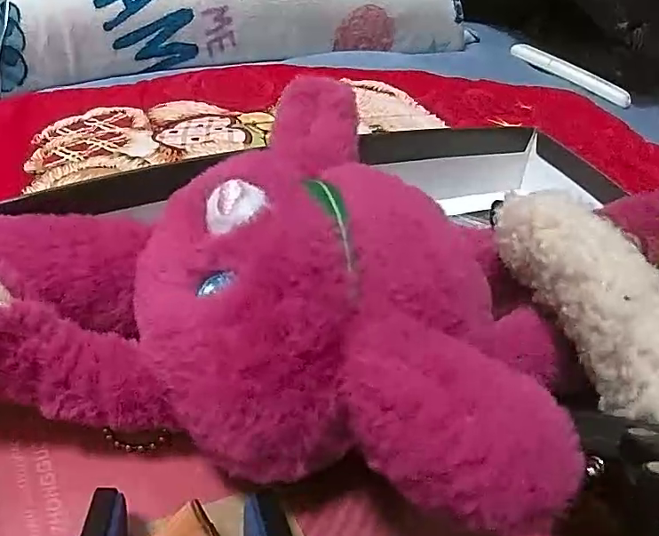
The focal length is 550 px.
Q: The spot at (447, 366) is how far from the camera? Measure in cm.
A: The camera is 9.4 centimeters from the spot at (447, 366).
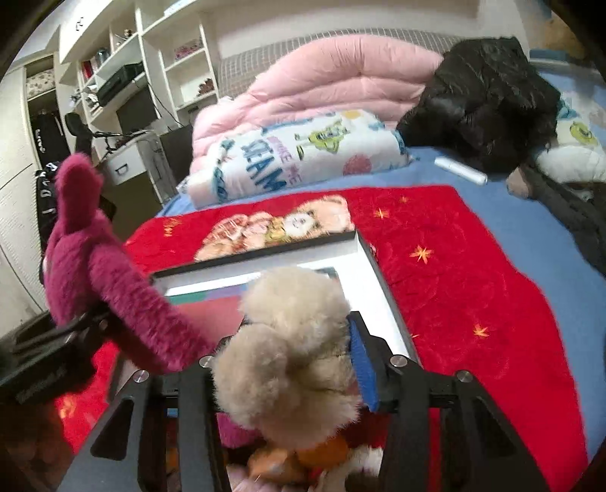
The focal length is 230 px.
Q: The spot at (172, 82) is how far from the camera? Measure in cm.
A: The camera is 98.6 centimeters from the spot at (172, 82).
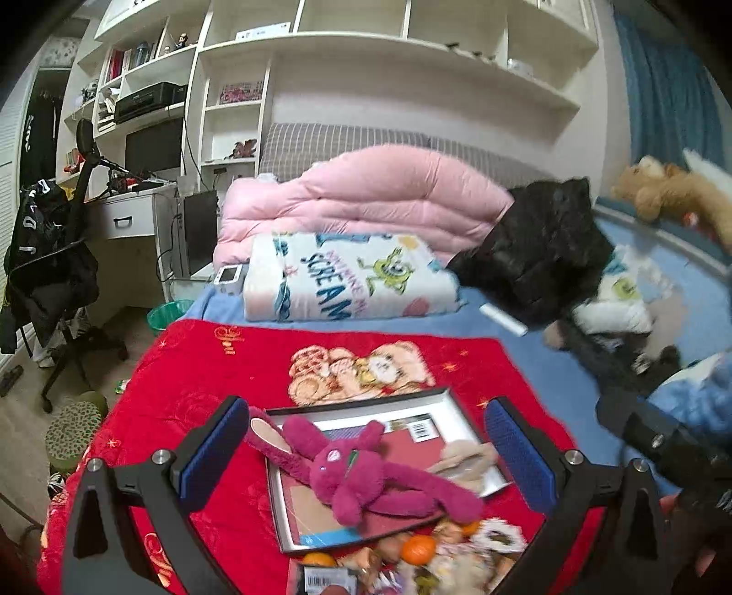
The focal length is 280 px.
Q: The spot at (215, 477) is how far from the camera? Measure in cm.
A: The camera is 7.2 centimeters from the spot at (215, 477).
